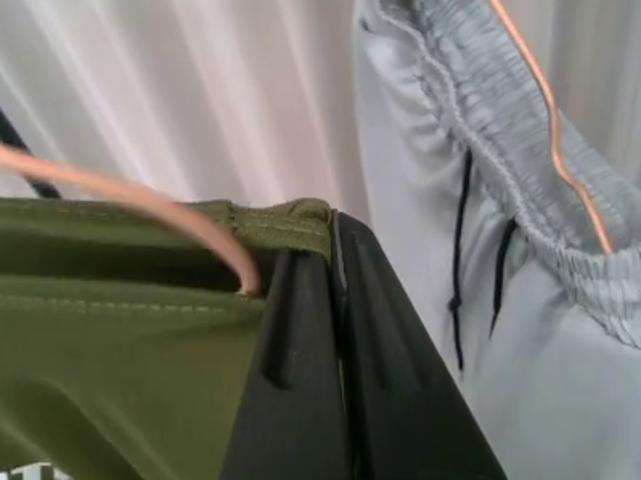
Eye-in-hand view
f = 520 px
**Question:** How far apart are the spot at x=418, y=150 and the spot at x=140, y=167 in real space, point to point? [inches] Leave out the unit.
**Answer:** 45.9

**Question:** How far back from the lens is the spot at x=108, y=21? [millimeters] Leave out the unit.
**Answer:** 1080

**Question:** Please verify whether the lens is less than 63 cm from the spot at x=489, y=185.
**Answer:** yep

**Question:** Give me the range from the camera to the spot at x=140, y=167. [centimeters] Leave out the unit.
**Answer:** 139.2

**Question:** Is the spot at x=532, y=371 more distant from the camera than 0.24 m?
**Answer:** yep

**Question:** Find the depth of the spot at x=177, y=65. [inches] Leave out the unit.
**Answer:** 44.5

